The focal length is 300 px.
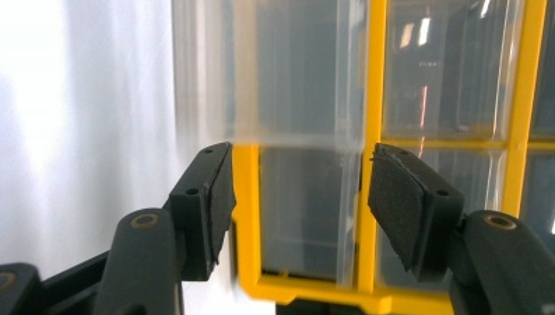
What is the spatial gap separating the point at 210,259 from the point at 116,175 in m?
0.077

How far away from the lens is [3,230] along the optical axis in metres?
0.088

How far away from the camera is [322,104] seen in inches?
9.16

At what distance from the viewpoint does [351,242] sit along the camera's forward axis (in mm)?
238

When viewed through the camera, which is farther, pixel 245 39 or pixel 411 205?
pixel 245 39

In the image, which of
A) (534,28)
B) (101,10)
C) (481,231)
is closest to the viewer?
(481,231)

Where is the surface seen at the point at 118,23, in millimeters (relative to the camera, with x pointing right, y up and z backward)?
(-69, 58, -130)

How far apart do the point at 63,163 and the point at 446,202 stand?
0.122 m

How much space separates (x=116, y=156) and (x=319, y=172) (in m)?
0.151

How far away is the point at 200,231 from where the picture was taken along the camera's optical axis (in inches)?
2.93

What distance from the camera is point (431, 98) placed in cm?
21.8

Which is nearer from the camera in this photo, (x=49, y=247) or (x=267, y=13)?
(x=49, y=247)

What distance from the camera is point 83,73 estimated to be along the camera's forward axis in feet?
0.373

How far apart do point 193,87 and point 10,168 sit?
0.390 feet

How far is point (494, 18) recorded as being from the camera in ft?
0.659

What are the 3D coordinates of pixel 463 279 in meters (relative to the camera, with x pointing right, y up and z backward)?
(0.043, -0.028, -0.069)

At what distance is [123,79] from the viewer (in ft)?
0.442

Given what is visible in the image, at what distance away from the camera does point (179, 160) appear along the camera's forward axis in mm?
181

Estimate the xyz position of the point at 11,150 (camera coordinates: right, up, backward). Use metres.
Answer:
(-0.079, 0.002, -0.090)

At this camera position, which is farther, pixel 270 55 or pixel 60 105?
pixel 270 55

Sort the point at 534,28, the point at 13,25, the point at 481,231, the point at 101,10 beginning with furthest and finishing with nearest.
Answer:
the point at 534,28 > the point at 101,10 > the point at 13,25 > the point at 481,231

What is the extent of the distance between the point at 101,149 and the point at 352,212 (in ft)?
0.575

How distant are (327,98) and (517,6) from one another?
0.131m
